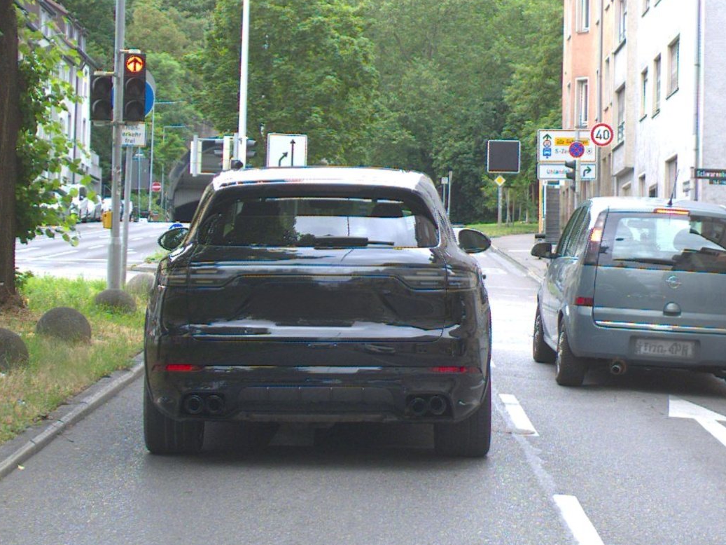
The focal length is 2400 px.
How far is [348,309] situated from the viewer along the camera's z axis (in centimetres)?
1286

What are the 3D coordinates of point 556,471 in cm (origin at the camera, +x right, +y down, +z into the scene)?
(109, 111, 1346)

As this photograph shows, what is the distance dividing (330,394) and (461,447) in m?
1.08

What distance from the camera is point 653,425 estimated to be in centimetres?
1652

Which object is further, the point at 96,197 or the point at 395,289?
the point at 96,197

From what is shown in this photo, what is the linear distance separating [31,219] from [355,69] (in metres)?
52.1

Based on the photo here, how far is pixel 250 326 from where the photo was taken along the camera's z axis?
1292 cm

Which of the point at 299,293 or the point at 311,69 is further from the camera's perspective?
the point at 311,69

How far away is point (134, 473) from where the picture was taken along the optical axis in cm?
1293

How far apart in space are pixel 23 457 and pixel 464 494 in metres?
2.42

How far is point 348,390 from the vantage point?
1271 cm

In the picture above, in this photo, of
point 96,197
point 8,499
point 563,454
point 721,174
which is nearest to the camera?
point 8,499

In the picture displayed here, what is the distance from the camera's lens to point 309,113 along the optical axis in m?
74.5

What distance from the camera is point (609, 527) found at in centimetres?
1123

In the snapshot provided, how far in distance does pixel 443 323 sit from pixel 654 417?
4499 millimetres

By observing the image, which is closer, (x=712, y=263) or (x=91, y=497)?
(x=91, y=497)

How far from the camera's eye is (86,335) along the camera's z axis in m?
20.5

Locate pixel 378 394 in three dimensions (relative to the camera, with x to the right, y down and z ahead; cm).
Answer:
(8, 65, 1282)

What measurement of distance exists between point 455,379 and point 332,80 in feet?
203

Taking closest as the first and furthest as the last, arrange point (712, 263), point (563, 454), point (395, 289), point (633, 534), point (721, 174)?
1. point (633, 534)
2. point (395, 289)
3. point (563, 454)
4. point (712, 263)
5. point (721, 174)

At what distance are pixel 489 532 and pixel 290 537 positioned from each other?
972mm

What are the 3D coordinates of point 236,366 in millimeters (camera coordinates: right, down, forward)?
(-683, 500, 12959)

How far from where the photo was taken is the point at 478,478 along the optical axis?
12953mm
